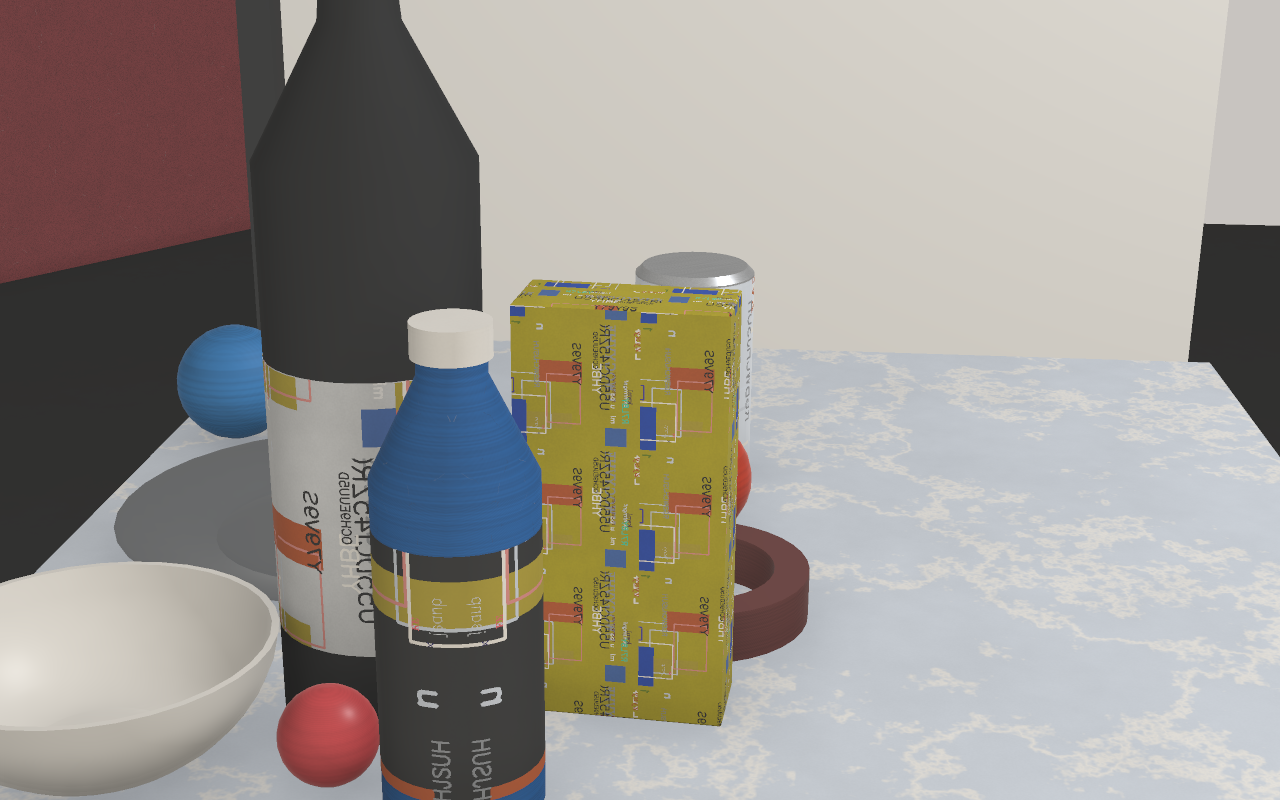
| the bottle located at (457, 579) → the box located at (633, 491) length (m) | 0.109 |
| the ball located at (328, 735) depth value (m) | 0.658 |
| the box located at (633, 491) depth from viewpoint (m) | 0.697 |
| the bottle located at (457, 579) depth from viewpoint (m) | 0.611 |
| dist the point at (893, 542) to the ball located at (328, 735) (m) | 0.357 |
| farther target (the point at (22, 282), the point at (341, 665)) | point at (22, 282) |
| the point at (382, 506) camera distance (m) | 0.613 |
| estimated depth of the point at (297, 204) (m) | 0.641 |
